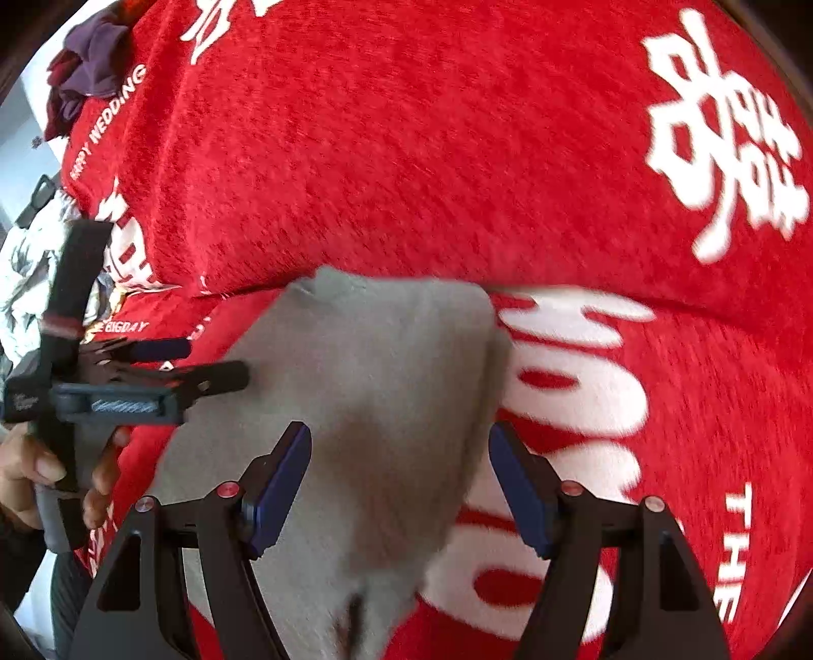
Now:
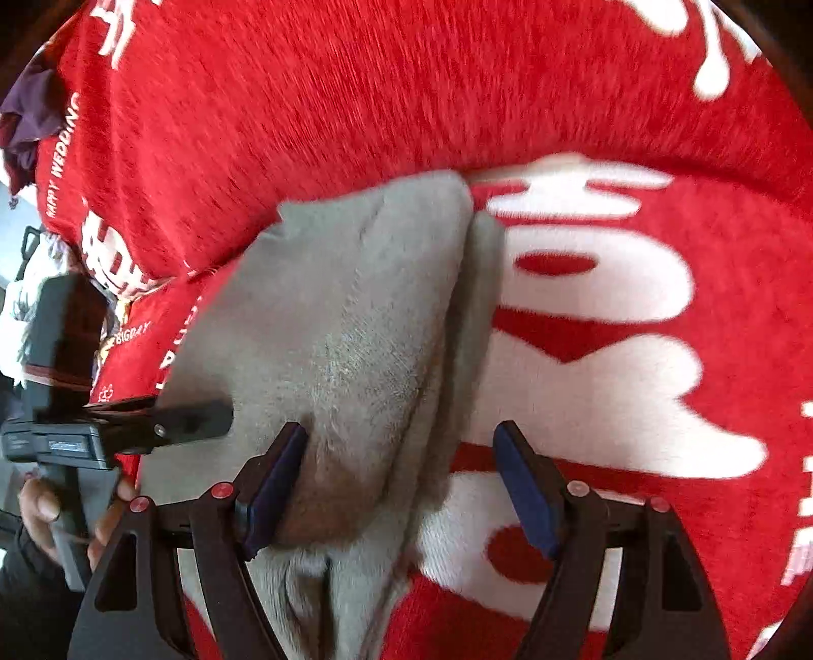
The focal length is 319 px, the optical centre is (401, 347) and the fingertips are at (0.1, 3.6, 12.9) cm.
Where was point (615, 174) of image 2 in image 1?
[609, 305]
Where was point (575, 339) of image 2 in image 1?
[550, 439]
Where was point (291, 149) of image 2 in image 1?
[353, 227]
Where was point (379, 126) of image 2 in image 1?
[436, 235]
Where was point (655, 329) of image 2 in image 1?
[612, 439]
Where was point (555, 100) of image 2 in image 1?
[582, 247]
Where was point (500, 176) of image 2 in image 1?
[517, 292]
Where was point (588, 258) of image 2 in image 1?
[571, 377]
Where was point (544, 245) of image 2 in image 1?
[538, 362]
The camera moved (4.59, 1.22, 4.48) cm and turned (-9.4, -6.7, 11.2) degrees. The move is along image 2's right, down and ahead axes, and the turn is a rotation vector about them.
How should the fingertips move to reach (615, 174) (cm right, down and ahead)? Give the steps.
Match in image 1: (609, 305)
Lens distortion: too large to triangulate
Depth by eye: about 17.4 cm
Right of the camera: about 16.3 cm
Down from the camera: about -13.2 cm
Offset = (right, down, depth) - fingertips = (16.3, -13.2, 17.4) - (0.1, 3.6, 12.9) = (16.2, -16.8, 4.5) cm
Between the fingers? no
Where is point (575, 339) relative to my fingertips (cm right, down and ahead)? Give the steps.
Match in image 1: (550, 439)
Lens distortion: too large to triangulate
Depth by eye: about 12.9 cm
Right of the camera: about 7.9 cm
Down from the camera: about -0.4 cm
Offset = (right, down, depth) - fingertips = (7.9, -0.4, 12.9) - (0.1, 3.6, 12.9) = (7.8, -4.0, 0.0) cm
Between the fingers? no
